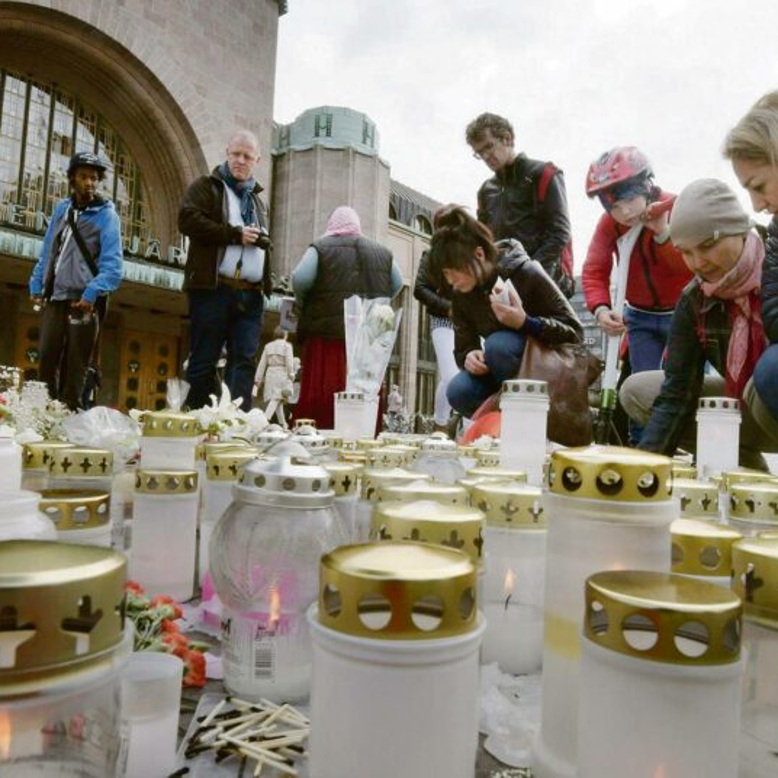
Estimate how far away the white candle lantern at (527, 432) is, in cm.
156.9
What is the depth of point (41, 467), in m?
1.005
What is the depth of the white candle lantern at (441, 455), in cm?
139.2
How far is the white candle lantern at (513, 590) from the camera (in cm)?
81.4
